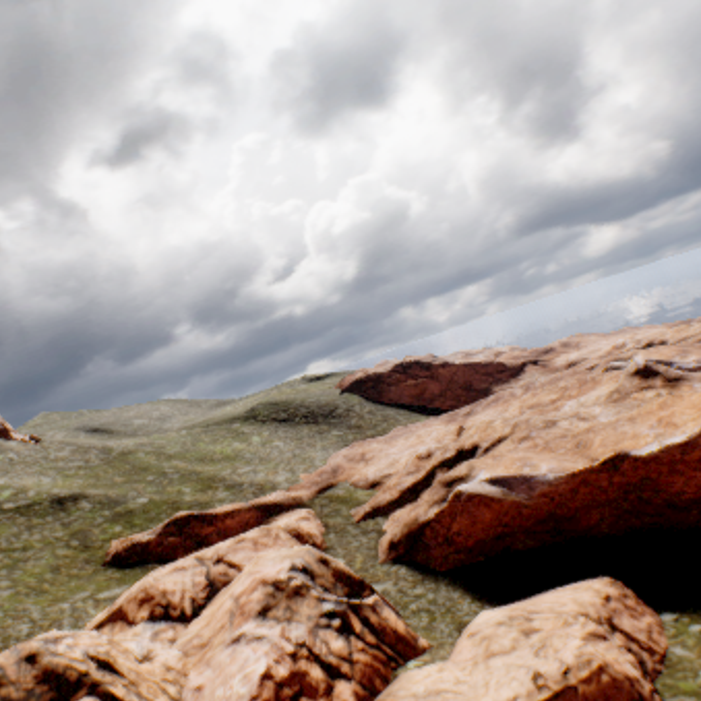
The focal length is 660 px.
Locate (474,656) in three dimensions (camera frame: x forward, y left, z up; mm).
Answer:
(35125, -5826, -15191)

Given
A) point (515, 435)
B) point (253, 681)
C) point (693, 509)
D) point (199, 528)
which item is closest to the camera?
point (253, 681)

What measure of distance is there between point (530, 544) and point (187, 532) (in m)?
26.5

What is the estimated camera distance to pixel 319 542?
53.5 metres

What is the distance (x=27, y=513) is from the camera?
196 ft

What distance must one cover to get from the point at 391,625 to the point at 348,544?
50.9 feet

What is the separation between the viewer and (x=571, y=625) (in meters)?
35.9

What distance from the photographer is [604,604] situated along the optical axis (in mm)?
39560

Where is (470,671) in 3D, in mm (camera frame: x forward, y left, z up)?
(34140, -5459, -15459)

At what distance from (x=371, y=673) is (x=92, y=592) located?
23.9 metres

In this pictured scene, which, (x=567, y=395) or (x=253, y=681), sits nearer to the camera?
(x=253, y=681)

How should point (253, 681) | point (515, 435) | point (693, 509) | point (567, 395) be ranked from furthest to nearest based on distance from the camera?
point (567, 395)
point (515, 435)
point (693, 509)
point (253, 681)

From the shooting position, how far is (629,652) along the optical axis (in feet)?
121

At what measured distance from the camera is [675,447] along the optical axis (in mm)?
48434

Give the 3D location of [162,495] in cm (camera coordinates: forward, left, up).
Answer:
(6445, 1895, -1438)

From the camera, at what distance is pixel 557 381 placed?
8041 centimetres

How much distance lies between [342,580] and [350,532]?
15.4 m

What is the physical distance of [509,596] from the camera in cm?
4497

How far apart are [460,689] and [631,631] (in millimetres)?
11515

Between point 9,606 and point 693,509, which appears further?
point 693,509

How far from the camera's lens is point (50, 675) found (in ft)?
94.2

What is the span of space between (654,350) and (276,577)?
5927cm

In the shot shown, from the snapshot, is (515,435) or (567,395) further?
(567,395)
